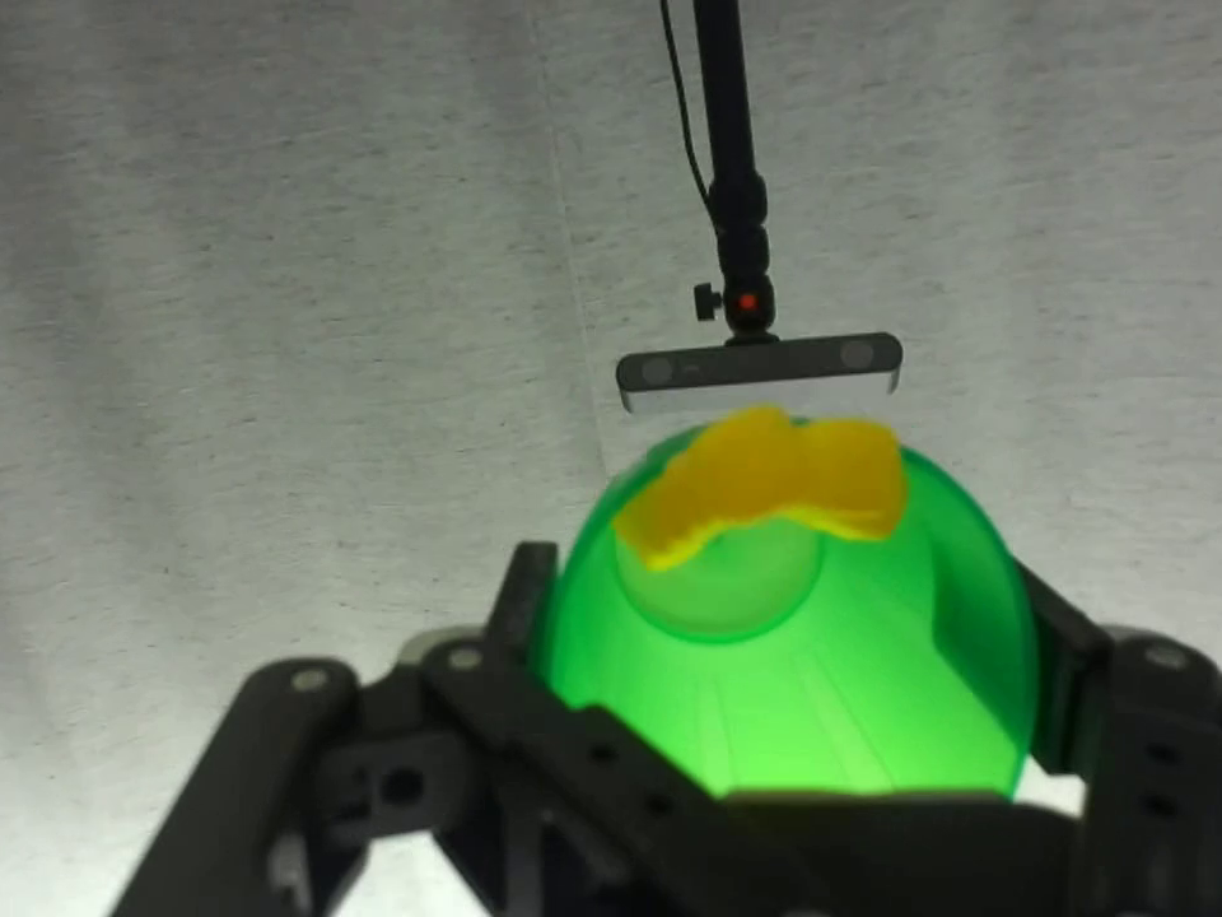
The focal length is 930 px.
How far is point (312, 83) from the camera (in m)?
0.96
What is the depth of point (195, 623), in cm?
122.0
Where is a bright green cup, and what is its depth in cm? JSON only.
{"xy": [816, 664], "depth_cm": 15.9}
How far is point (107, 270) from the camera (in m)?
1.06
